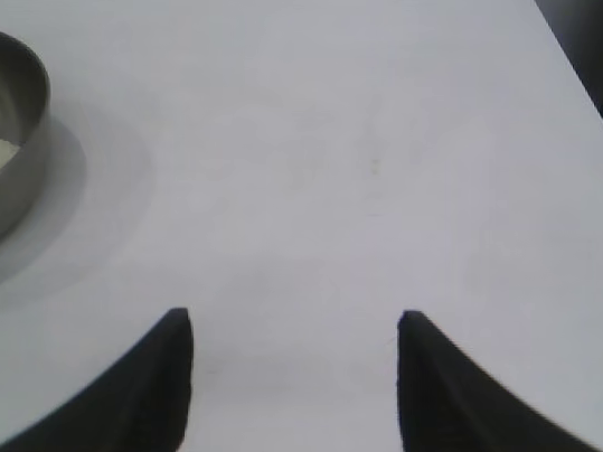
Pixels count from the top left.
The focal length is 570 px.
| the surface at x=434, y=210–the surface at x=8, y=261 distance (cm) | 30.3 |
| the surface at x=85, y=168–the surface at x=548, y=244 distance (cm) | 35.3 |
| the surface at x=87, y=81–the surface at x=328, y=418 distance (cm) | 38.0 |
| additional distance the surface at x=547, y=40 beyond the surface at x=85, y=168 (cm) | 11.2 |
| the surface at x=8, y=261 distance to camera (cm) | 39.8 |
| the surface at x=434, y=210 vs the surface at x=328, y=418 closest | surface at x=328, y=418 |
